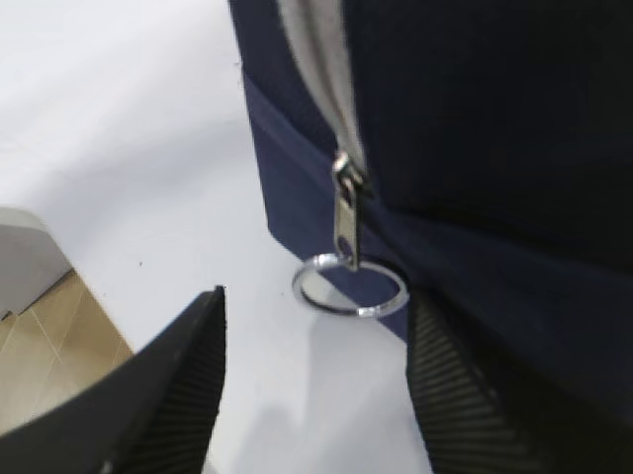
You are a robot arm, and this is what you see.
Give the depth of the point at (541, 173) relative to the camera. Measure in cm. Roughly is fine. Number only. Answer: 7
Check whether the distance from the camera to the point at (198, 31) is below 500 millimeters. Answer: yes
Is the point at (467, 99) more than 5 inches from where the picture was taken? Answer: no
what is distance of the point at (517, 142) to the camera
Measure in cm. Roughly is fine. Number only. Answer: 7
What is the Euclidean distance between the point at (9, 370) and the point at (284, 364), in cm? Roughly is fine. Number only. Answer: 106
